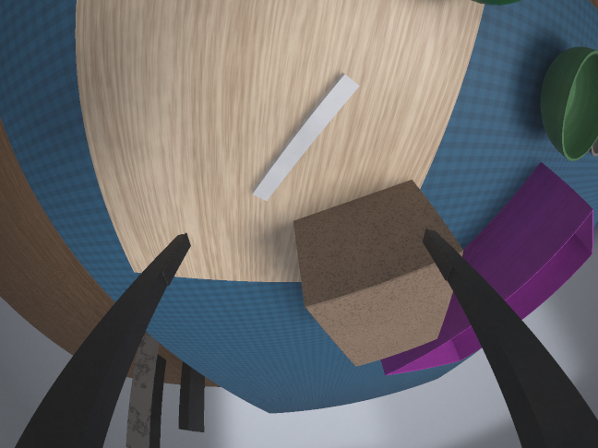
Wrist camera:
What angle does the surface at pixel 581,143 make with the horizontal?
84 degrees
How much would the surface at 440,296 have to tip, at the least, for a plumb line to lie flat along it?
90 degrees
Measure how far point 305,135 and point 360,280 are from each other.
87 mm
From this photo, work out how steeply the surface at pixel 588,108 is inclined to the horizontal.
65 degrees
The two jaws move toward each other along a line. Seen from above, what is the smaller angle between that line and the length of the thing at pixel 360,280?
72 degrees
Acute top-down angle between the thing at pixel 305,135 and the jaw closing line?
52 degrees
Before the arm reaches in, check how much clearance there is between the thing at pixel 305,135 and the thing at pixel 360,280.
30 mm
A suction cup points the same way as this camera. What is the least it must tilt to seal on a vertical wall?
47 degrees
